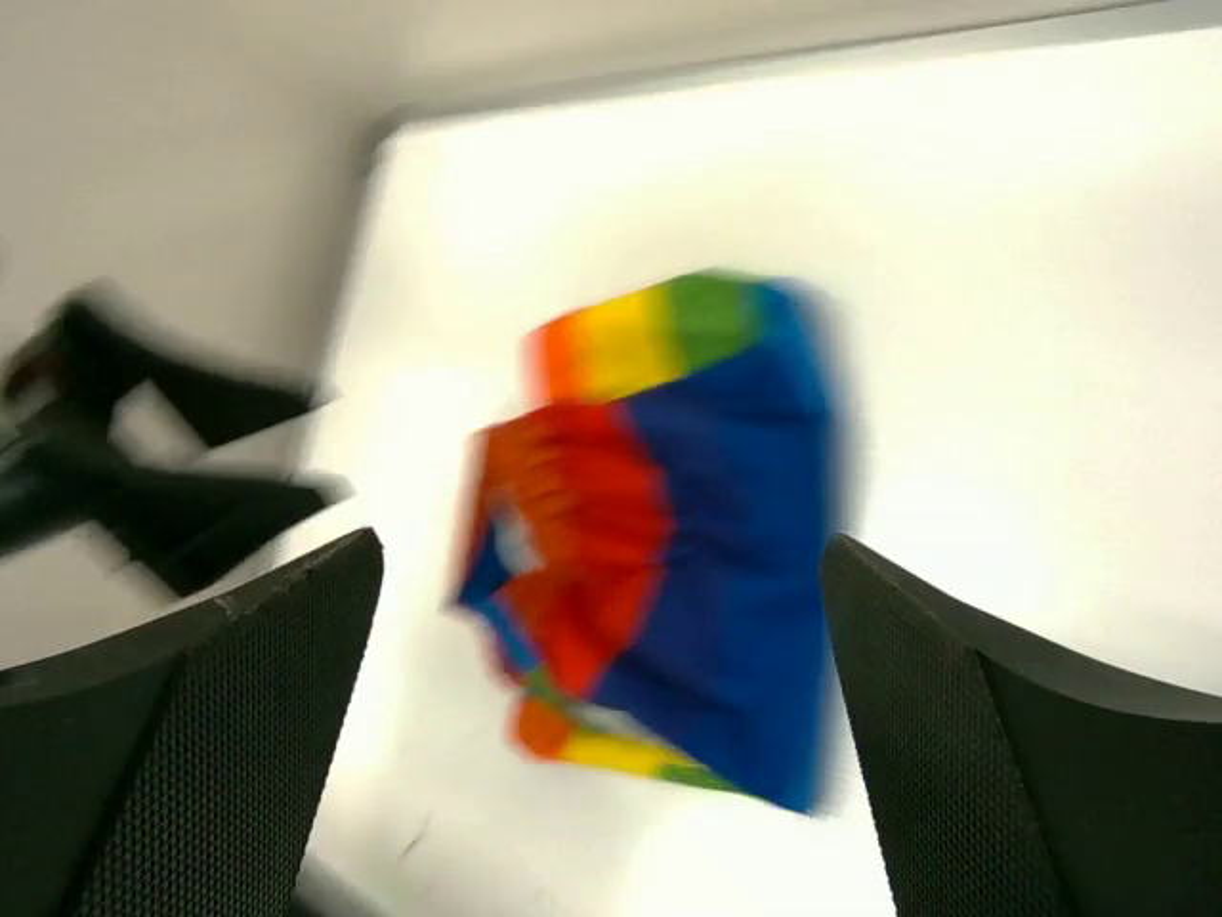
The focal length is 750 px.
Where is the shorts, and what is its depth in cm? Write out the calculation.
Pixel: (659, 526)
Endpoints: (635, 773), (661, 283)
Size in pixels = sqrt((661 - 635)**2 + (773 - 283)**2) = 491 px
Real size ~ 33.2 cm
Distance = focal length * real size / size in pixels = 750 * 33.2 / 491 = 50.7 cm
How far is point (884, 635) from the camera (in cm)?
11.3
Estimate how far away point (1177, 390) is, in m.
0.39
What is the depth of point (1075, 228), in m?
0.43
